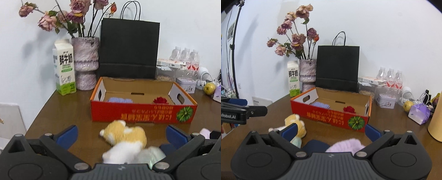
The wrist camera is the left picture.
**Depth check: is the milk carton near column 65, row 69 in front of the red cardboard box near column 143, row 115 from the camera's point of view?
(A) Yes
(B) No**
B

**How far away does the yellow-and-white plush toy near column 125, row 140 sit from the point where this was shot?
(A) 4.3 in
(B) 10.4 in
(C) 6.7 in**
B

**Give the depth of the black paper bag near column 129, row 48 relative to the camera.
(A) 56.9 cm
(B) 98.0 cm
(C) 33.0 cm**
A

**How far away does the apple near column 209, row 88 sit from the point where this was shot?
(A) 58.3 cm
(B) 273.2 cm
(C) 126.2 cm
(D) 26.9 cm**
A

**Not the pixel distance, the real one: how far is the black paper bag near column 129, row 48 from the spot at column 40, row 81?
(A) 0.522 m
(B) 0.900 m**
A

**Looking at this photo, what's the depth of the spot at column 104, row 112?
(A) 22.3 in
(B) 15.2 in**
B

